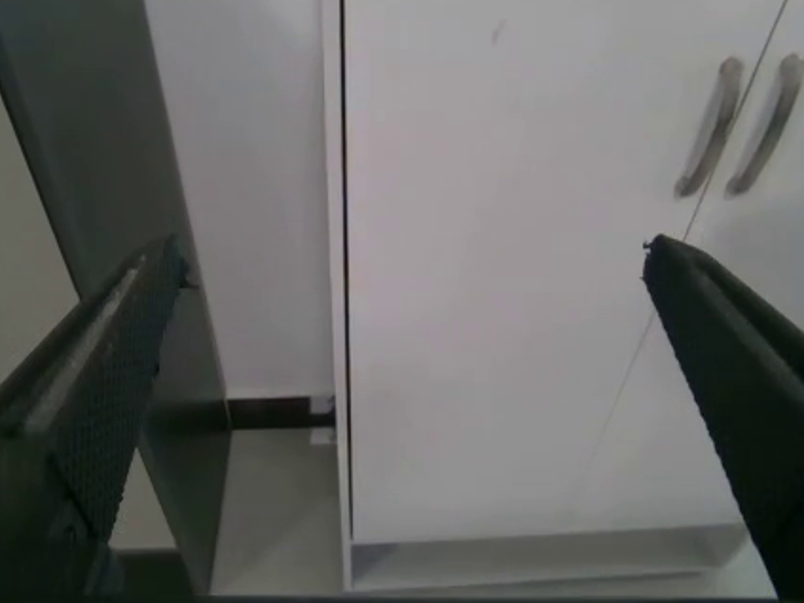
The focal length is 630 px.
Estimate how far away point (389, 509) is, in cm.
59.4
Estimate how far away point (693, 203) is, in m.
0.381
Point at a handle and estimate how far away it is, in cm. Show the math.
Location: (793, 67)
Opposite edges: (739, 195), (799, 57)
Apparent size = √((799 - 739)² + (195 - 57)²) = 150 px
Real size ≈ 8.2 cm
Distance = focal length · real size / apparent size = 630 · 8.2 / 150 = 34.4 cm
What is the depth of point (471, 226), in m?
0.376
